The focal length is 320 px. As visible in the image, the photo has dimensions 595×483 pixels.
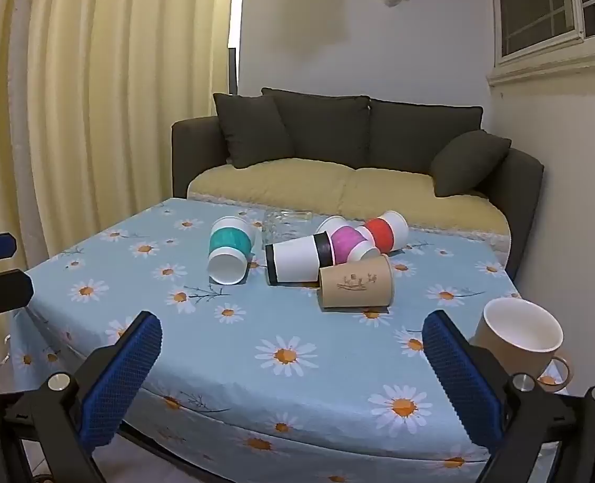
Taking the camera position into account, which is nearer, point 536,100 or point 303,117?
point 536,100

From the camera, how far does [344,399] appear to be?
27.8cm

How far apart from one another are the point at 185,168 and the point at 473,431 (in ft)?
4.061

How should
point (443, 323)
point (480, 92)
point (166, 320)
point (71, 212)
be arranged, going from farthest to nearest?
point (480, 92)
point (71, 212)
point (166, 320)
point (443, 323)

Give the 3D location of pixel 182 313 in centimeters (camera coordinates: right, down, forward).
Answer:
(-14.5, 9.2, 38.6)

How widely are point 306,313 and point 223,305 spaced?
109mm

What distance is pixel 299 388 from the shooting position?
11.45 inches

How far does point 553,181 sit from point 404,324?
0.806 meters

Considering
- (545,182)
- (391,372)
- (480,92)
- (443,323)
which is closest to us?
(443,323)

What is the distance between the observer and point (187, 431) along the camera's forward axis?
0.337 meters

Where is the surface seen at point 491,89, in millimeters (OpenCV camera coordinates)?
(1001, -765, 1304)

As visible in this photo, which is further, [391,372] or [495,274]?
[495,274]

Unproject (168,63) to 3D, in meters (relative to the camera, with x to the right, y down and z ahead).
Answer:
(-0.585, -0.804, 1.221)

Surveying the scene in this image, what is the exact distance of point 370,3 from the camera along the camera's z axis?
131.1 centimetres

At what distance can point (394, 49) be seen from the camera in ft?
4.540

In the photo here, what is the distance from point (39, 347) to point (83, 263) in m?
0.176

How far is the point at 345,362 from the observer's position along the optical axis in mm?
326

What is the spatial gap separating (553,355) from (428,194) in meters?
0.889

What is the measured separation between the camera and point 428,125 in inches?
51.20

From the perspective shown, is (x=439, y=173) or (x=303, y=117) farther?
(x=303, y=117)

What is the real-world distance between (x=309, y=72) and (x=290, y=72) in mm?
104

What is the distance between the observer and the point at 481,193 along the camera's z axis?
3.638 feet

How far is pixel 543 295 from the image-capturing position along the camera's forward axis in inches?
29.78
